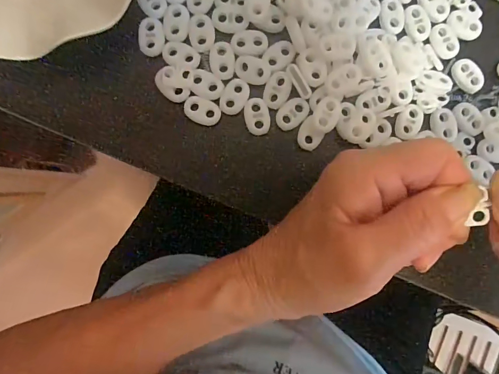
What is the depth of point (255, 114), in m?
0.219
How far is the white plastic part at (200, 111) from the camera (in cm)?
22.0
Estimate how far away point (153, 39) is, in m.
0.215
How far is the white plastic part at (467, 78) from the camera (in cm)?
23.0
